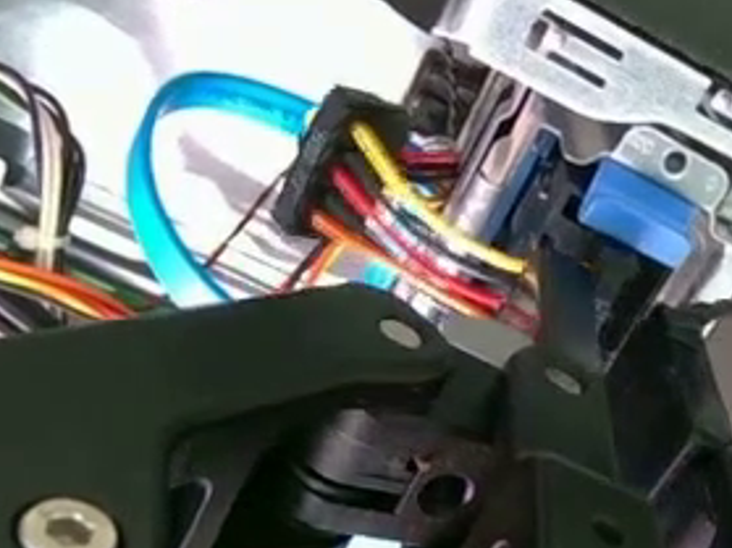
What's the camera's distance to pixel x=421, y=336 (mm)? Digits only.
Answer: 114
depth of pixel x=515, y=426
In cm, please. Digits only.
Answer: 10.7
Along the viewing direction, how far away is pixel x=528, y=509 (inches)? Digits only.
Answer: 3.5
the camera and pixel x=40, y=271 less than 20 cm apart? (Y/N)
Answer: N
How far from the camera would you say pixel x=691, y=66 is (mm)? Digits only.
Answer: 131
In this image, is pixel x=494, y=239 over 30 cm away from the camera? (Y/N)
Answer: N
